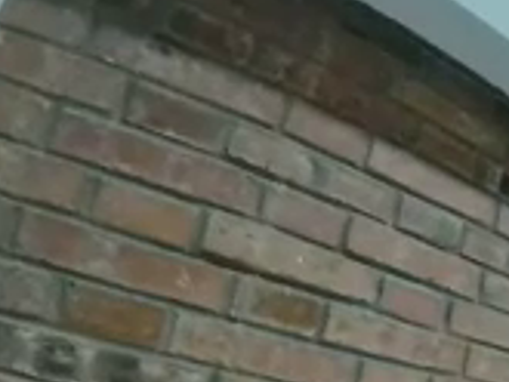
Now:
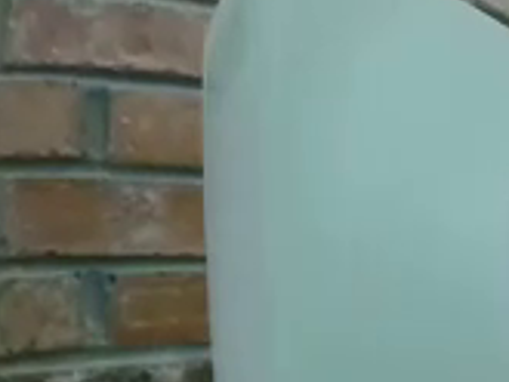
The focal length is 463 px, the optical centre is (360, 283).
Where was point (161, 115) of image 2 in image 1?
[127, 201]
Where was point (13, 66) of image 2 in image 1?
[53, 151]
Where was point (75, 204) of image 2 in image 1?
[64, 237]
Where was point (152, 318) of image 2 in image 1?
[87, 315]
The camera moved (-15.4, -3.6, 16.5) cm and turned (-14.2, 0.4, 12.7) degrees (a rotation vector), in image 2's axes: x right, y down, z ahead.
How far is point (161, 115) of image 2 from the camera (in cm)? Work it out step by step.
In image 1: (127, 201)
Lens distortion: too large to triangulate
Estimated depth ~ 27.0 cm
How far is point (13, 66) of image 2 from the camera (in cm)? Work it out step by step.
In image 1: (53, 151)
Lens distortion: too large to triangulate
Estimated depth ~ 22.3 cm
